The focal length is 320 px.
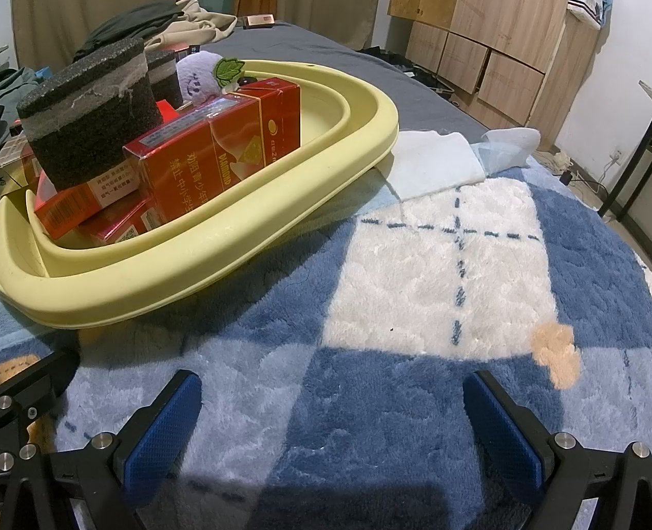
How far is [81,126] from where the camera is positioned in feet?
0.358

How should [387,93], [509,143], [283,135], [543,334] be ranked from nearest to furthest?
[543,334] → [283,135] → [509,143] → [387,93]

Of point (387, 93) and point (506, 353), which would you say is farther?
point (387, 93)

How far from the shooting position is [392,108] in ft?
0.644

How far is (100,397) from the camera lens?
10.8 centimetres

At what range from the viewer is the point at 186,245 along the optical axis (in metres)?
0.113

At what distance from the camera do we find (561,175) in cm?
121.9

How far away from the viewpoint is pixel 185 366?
124 millimetres

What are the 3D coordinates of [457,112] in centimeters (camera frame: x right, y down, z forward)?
(15.0, -17.9, 31.9)

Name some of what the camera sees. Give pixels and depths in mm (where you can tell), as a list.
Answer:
- white cloth (437, 164): 211 mm
- small purple plush (198, 76)

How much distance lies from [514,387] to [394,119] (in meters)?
0.171

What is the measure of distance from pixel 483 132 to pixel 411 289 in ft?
0.813

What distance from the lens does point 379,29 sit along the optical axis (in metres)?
1.754

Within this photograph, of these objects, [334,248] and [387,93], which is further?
[387,93]

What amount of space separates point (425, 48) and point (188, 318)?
2184 mm

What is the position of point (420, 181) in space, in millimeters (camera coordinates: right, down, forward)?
(62, -56, 201)

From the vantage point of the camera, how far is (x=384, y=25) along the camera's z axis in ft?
5.717

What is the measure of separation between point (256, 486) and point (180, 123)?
16.4 cm
